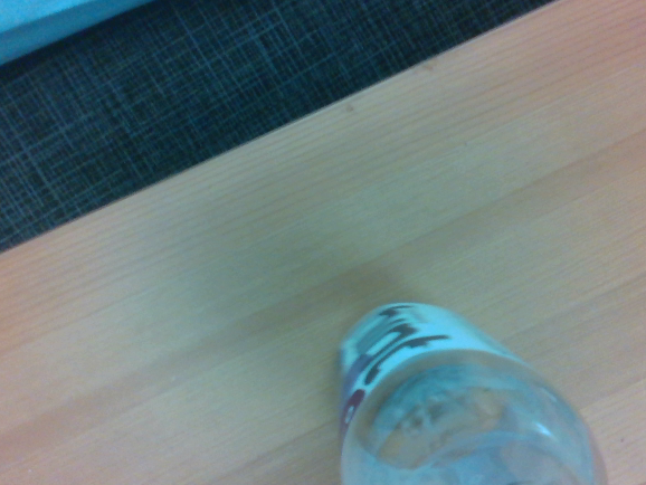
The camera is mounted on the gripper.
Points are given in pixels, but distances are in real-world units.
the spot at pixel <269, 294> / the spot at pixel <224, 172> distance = 4.9 cm
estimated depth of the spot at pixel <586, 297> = 26.9 cm
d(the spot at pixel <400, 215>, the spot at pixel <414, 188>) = 1.2 cm
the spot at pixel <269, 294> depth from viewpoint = 25.9 cm
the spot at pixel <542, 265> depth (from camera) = 26.7 cm
